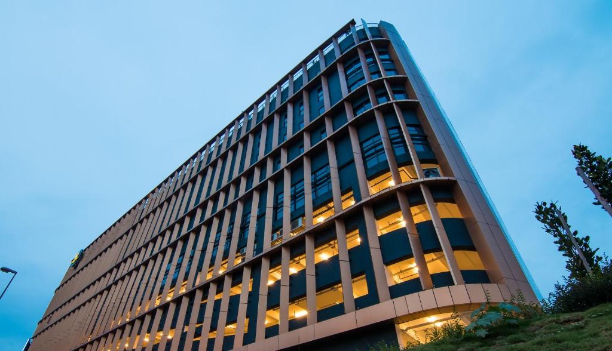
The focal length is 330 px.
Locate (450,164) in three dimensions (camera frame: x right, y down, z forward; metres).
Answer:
(10.57, -0.81, 24.06)

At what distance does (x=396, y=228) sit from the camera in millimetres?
23047

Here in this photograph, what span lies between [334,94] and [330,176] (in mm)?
11120

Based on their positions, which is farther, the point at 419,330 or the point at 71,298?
the point at 71,298

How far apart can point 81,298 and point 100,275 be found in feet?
20.2

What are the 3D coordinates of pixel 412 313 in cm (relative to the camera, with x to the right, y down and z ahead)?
(571, 742, 1778)

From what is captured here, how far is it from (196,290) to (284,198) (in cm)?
1307

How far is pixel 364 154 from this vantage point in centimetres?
2823

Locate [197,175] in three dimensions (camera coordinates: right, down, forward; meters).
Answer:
(-16.32, 0.04, 49.66)

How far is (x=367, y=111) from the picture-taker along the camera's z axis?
29.0 meters

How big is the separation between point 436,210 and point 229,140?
3516cm

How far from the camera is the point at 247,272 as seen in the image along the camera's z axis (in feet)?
96.3

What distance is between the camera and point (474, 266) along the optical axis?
2094 centimetres

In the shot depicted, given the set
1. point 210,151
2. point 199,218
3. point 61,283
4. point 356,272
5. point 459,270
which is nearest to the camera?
point 459,270

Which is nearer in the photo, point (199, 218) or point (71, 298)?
point (199, 218)

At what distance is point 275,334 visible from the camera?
2430cm

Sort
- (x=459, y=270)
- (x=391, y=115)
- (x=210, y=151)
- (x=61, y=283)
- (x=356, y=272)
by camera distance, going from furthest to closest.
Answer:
(x=61, y=283) → (x=210, y=151) → (x=391, y=115) → (x=356, y=272) → (x=459, y=270)

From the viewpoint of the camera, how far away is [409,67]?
33.6 meters

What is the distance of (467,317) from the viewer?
60.2 ft

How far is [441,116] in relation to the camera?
29.2 meters

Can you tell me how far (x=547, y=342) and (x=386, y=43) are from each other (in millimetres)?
33052

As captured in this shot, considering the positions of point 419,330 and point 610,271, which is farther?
point 419,330

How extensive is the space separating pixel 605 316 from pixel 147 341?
3920 centimetres
